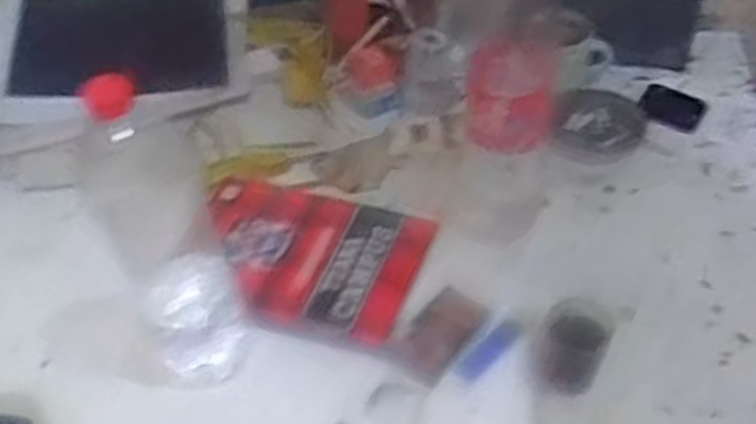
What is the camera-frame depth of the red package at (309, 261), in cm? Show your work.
Edge pixels: (209, 210), (425, 261)
Actual size across the line of sight ≈ 22.4 cm
Size in the image = √((425 - 209)² + (261 - 210)²) = 222 px
Focal length ≈ 880 px
Depth = focal length × actual size / size in the image = 880 × 22.4 / 222 = 88.8 cm
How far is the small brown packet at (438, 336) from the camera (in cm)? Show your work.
Edge pixels: (470, 297), (408, 368)
Actual size across the line of sight ≈ 8.9 cm
Size in the image = √((470 - 408)² + (368 - 297)²) = 94 px
Depth = focal length × actual size / size in the image = 880 × 8.9 / 94 = 83.3 cm
